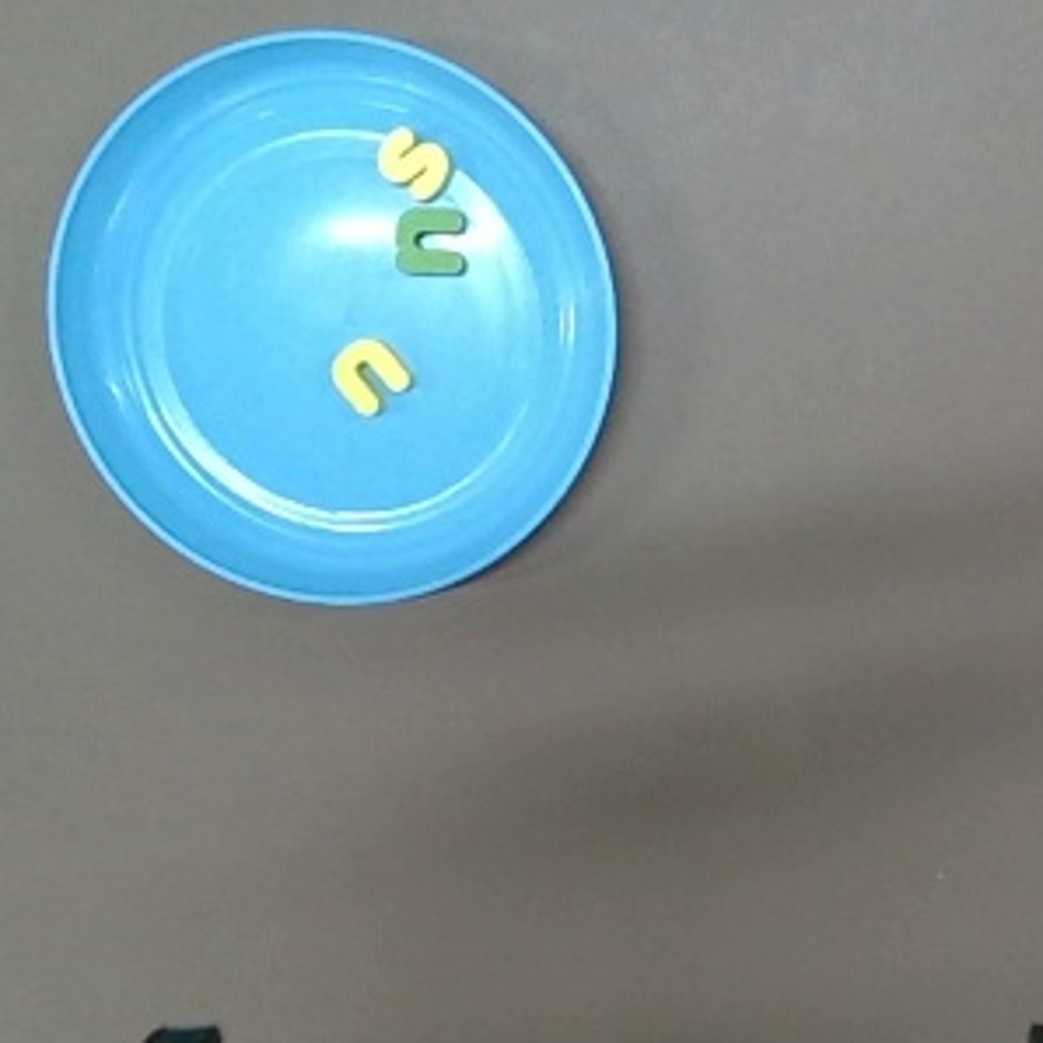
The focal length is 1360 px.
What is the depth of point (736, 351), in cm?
49.7
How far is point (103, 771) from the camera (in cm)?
52.6
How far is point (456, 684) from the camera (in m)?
0.52
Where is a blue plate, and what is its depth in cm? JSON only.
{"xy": [330, 288], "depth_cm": 48.6}
